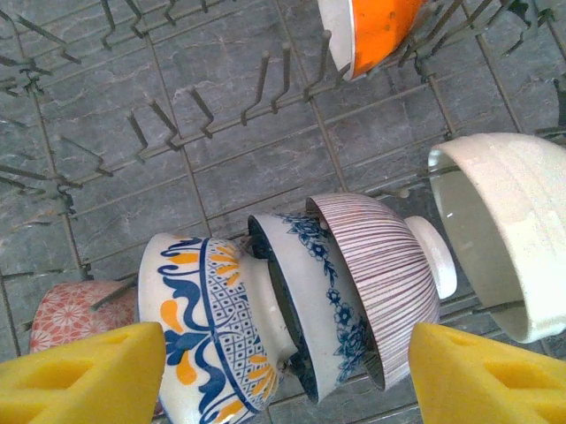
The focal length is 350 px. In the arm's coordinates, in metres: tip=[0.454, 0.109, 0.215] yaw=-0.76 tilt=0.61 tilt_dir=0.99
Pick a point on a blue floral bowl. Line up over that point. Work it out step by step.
Blue floral bowl: at (309, 300)
Going straight down, the gripper lands at: (305, 307)
Error right in the picture ≈ 0.001 m
Error up in the picture ≈ 0.003 m
Picture right, in the arm's axes = (cos(yaw), sin(yaw)) = (cos(-0.76), sin(-0.76)) = (0.725, -0.689)
Picture up, in the arm's axes = (-sin(yaw), cos(yaw)) = (0.689, 0.725)
Move = error right × picture right + error up × picture up = 0.001 × (0.725, -0.689) + 0.003 × (0.689, 0.725) = (0.003, 0.001) m
Goal = tip + move = (0.454, 0.109) + (0.003, 0.001) = (0.457, 0.110) m
Distance to move = √(0.003² + 0.001²) = 0.003 m
Lined up before moving (within 0.02 m)? 0.003 < 0.02, so yes
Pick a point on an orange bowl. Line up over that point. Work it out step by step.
Orange bowl: at (376, 31)
Going straight down, the gripper lands at: (305, 307)
Error right in the picture ≈ 0.039 m
Error up in the picture ≈ 0.143 m
Picture right, in the arm's axes = (cos(yaw), sin(yaw)) = (cos(-0.76), sin(-0.76)) = (0.725, -0.689)
Picture up, in the arm's axes = (-sin(yaw), cos(yaw)) = (0.689, 0.725)
Move = error right × picture right + error up × picture up = 0.039 × (0.725, -0.689) + 0.143 × (0.689, 0.725) = (0.127, 0.077) m
Goal = tip + move = (0.454, 0.109) + (0.127, 0.077) = (0.581, 0.186) m
Distance to move = √(0.127² + 0.077²) = 0.149 m
Lined up before moving (within 0.02 m)? 0.149 ≥ 0.02, so no
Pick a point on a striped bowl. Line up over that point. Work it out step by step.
Striped bowl: at (380, 265)
Going straight down, the gripper lands at: (305, 307)
Error right in the picture ≈ 0.033 m
Error up in the picture ≈ 0.019 m
Picture right, in the arm's axes = (cos(yaw), sin(yaw)) = (cos(-0.76), sin(-0.76)) = (0.725, -0.689)
Picture up, in the arm's axes = (-sin(yaw), cos(yaw)) = (0.689, 0.725)
Move = error right × picture right + error up × picture up = 0.033 × (0.725, -0.689) + 0.019 × (0.689, 0.725) = (0.037, -0.009) m
Goal = tip + move = (0.454, 0.109) + (0.037, -0.009) = (0.491, 0.100) m
Distance to move = √(0.037² + (-0.009)²) = 0.038 m
Lined up before moving (within 0.02 m)? 0.038 ≥ 0.02, so no
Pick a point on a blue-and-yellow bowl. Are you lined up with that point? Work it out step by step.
Blue-and-yellow bowl: at (208, 327)
Going straight down, the gripper lands at: (305, 307)
Error right in the picture ≈ -0.040 m
Error up in the picture ≈ -0.006 m
Picture right, in the arm's axes = (cos(yaw), sin(yaw)) = (cos(-0.76), sin(-0.76)) = (0.725, -0.689)
Picture up, in the arm's axes = (-sin(yaw), cos(yaw)) = (0.689, 0.725)
Move = error right × picture right + error up × picture up = -0.040 × (0.725, -0.689) + (-0.006) × (0.689, 0.725) = (-0.033, 0.023) m
Goal = tip + move = (0.454, 0.109) + (-0.033, 0.023) = (0.421, 0.132) m
Distance to move = √((-0.033)² + 0.023²) = 0.040 m
Lined up (within 0.02 m)? 0.040 ≥ 0.02, so no
